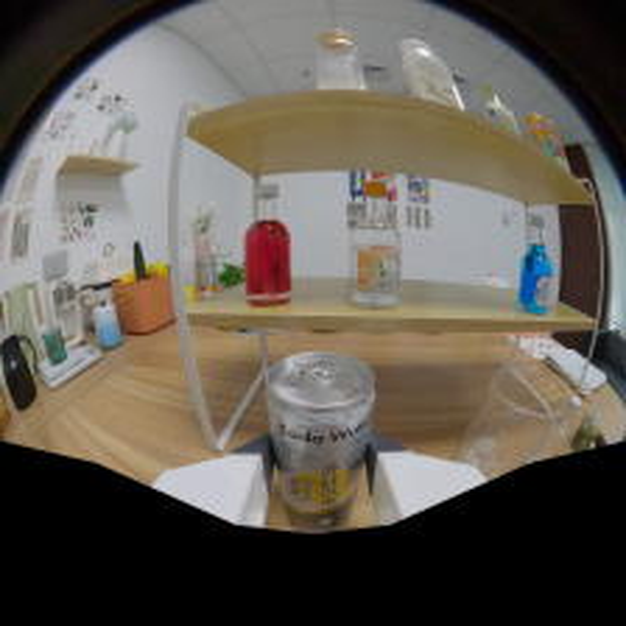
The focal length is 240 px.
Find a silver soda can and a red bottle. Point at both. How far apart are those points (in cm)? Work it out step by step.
Silver soda can: pixel (319, 406), depth ≈ 8.6 cm
Red bottle: pixel (269, 241), depth ≈ 17.8 cm
Offset in the image plane ≈ 9.6 cm
Depth offset = 17.8 - 8.6 = 9.2 cm
Distance = sqrt(offset in the image plane^2 + depth offset^2) = sqrt(9.6^2 + 9.2^2) = 13.3 cm
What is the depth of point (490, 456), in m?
0.089
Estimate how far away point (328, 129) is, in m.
0.174
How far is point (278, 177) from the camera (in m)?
1.809
